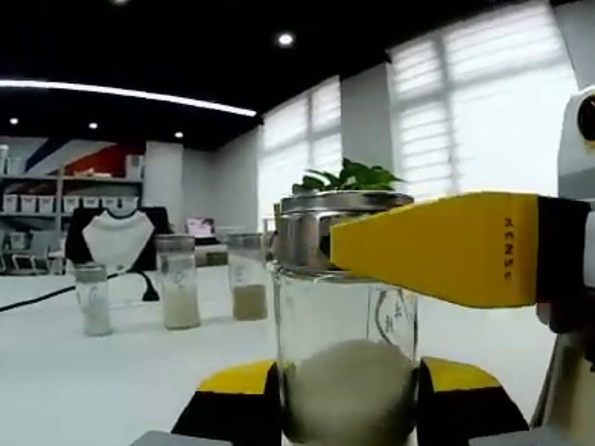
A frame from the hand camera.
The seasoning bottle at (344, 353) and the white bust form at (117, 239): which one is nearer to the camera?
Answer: the seasoning bottle
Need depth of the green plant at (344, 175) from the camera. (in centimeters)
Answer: 104.2 cm
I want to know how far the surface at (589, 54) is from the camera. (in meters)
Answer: 1.287 m
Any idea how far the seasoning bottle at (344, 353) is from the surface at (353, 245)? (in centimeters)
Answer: 3.7 cm
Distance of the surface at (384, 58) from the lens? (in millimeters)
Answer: 2763 mm
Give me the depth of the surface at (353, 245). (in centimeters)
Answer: 6.4 cm
